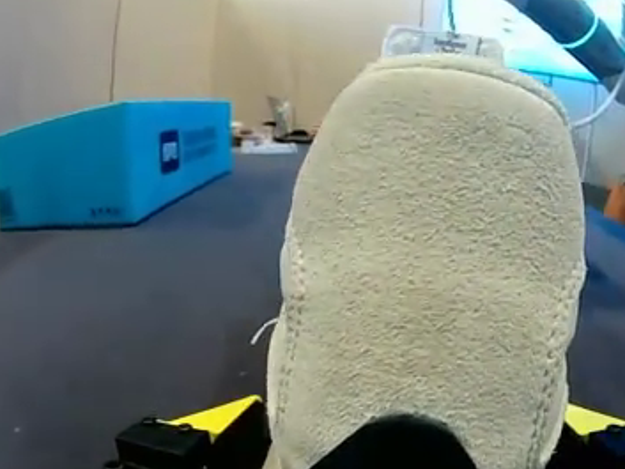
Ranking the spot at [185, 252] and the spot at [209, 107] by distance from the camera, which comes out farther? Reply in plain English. Ranking the spot at [185, 252] and the spot at [209, 107] by depth, the farther comes out as the spot at [209, 107].
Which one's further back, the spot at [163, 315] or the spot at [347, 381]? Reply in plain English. Comparing the spot at [163, 315] with the spot at [347, 381], the object at greater depth is the spot at [163, 315].
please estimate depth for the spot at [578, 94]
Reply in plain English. Relative to the camera, the spot at [578, 94] sits at a depth of 1.555 meters.
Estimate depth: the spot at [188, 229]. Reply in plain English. The range from the camera to the spot at [188, 229] is 0.389 meters.
